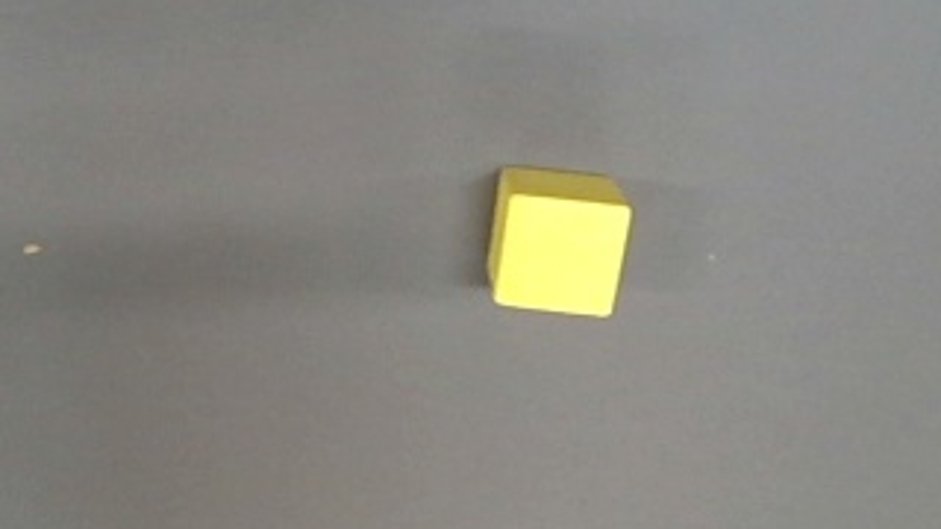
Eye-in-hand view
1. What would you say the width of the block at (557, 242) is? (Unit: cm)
5.9
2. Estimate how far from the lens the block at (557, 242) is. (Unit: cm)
47.7
